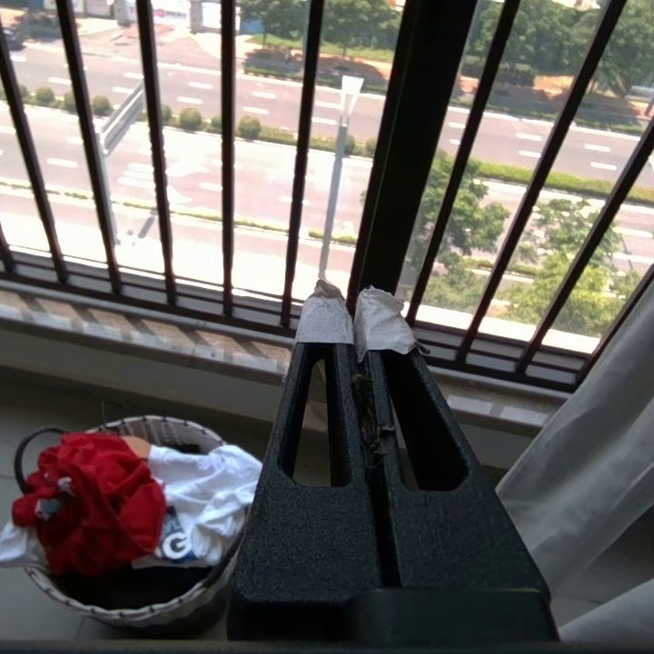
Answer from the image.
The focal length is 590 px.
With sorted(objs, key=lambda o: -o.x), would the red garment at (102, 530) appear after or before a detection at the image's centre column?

after

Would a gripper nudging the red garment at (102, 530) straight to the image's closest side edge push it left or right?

left

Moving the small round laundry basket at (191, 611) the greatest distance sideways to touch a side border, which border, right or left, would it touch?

right

